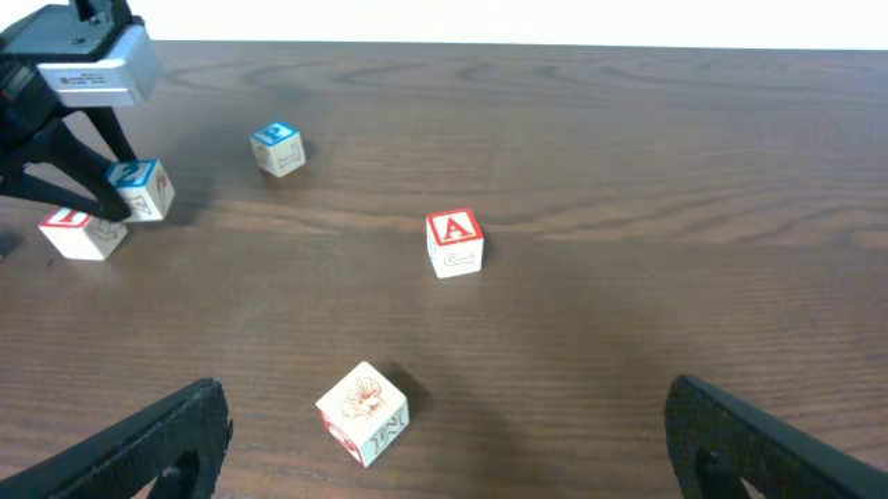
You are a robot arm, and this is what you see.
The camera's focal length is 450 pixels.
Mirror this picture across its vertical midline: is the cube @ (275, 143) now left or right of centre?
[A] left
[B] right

B

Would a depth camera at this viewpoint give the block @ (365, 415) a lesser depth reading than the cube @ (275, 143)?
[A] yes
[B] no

A

